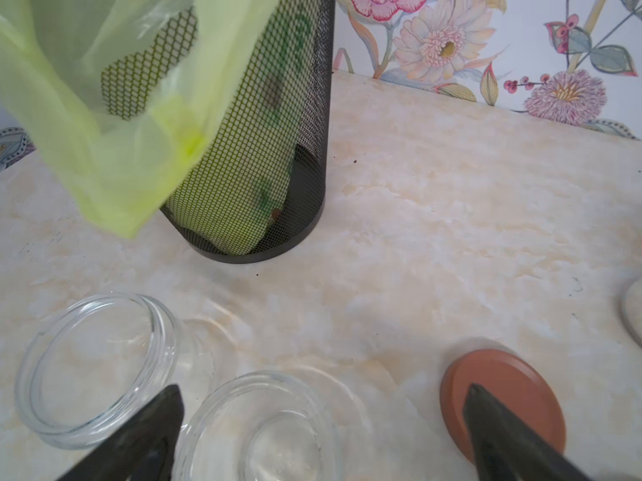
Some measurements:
Determine the left-right offset of the reddish-brown lid located at 508,377 from the fingertips. (in cm)
Answer: right 14.8 cm
what depth is the reddish-brown lid located at 508,377 at
(in cm)
Answer: 22.8 cm
